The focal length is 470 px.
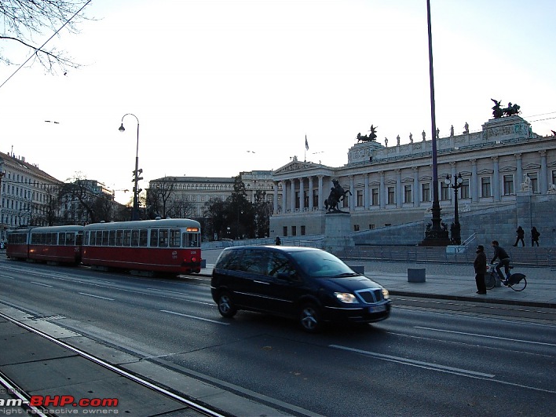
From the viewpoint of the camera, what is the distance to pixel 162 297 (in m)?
16.9

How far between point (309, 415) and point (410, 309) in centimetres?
949

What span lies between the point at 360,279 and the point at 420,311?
4.35m

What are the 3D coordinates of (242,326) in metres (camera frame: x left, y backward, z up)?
(0.84, -11.19, -2.78)

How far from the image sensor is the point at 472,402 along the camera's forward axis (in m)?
5.94

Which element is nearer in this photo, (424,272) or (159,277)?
(424,272)

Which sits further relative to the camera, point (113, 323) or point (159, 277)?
point (159, 277)

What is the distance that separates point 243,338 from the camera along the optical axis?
9.93 metres

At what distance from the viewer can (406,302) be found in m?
15.9

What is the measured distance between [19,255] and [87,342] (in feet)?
131

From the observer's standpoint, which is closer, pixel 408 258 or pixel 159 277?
pixel 159 277

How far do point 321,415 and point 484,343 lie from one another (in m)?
5.22

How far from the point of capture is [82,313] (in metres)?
13.1

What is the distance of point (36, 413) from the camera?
5287 mm

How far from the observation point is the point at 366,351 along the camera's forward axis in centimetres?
866

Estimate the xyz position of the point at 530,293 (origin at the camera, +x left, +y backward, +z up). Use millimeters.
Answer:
(-9053, -16850, -3043)

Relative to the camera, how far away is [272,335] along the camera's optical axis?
1011 cm

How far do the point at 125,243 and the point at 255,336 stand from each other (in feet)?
67.1

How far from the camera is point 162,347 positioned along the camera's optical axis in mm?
9104

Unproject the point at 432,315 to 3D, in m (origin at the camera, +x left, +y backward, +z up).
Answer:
(-4.30, -13.12, -2.97)

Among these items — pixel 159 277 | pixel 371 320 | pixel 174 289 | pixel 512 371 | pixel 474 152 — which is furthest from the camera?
pixel 474 152

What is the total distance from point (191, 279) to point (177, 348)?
17.3 meters

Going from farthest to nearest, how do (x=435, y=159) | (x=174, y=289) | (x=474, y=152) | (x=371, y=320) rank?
(x=474, y=152), (x=435, y=159), (x=174, y=289), (x=371, y=320)
